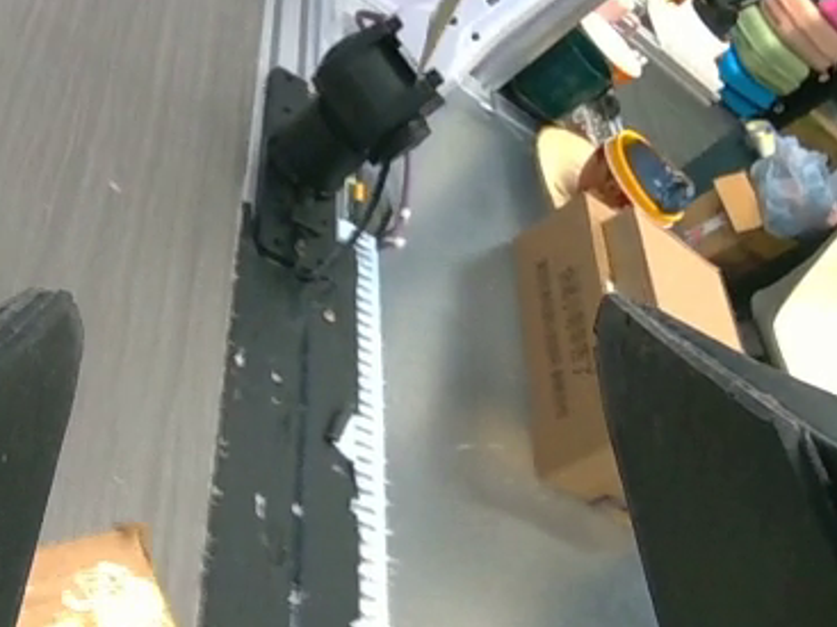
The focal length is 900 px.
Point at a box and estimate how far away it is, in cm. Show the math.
Position in the image: (721, 226)
Endpoints: (705, 194), (752, 267)
Size in pixels = sqrt((752 - 705)^2 + (267 - 194)^2) = 87 px
Real size ≈ 36.4 cm
Distance = focal length * real size / size in pixels = 900 * 36.4 / 87 = 376.6 cm
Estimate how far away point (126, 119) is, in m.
0.63
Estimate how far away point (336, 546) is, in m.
0.54
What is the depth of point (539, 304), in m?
0.80
